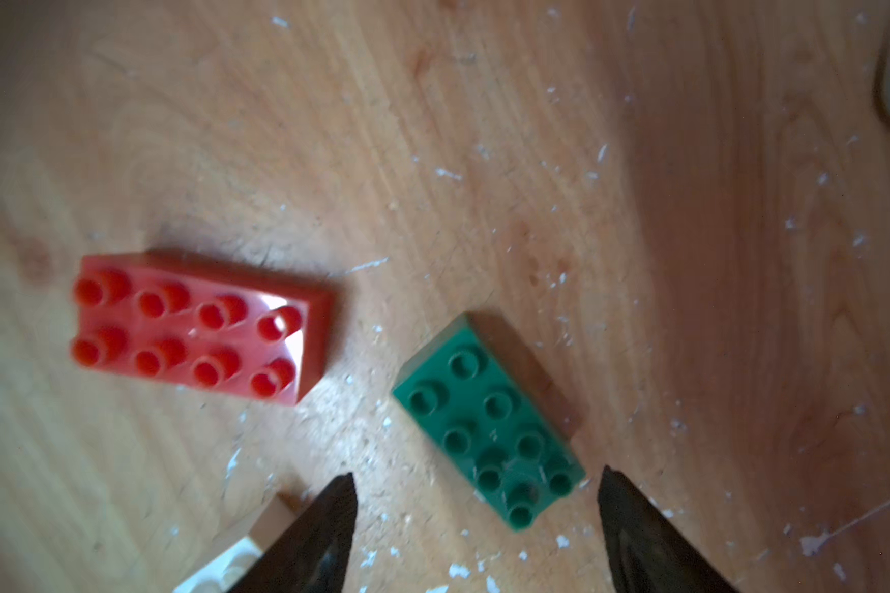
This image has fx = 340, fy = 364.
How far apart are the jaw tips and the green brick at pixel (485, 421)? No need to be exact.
Approximately 0.02 m.
